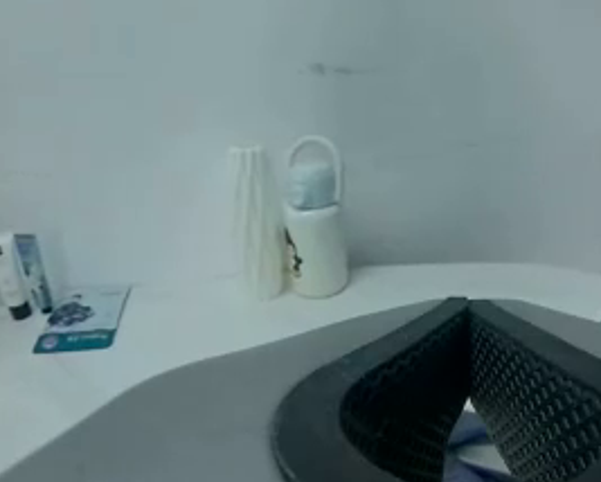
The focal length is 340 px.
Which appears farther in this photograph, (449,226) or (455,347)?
(449,226)

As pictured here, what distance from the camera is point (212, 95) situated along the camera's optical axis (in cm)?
48.7

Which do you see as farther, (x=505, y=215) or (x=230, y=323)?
(x=505, y=215)

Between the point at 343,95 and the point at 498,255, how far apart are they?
0.484 m

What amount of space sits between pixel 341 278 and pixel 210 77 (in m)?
0.340

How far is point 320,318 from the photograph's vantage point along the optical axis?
477 millimetres

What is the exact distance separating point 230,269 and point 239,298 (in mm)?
67

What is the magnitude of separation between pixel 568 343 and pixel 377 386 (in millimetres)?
49

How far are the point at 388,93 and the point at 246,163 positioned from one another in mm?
252

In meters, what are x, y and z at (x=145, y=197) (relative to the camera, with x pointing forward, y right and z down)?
(0.536, -0.230, -0.054)

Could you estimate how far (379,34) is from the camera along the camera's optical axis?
46.8 centimetres

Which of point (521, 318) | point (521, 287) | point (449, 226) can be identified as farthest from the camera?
point (449, 226)

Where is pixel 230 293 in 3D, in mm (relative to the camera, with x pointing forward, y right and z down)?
(555, -103, 78)

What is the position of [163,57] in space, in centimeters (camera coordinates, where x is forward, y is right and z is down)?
(46.0, -20.9, -23.5)

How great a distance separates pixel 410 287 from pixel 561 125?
0.517 metres

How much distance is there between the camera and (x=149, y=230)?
0.557m

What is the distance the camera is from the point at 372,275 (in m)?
0.553

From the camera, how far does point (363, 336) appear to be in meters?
0.097

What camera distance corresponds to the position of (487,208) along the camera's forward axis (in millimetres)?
622

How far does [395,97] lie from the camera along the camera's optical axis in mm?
512

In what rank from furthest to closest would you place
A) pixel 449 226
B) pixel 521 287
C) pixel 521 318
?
pixel 449 226, pixel 521 287, pixel 521 318

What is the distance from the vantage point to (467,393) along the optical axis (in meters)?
0.104

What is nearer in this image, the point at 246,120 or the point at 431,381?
the point at 431,381
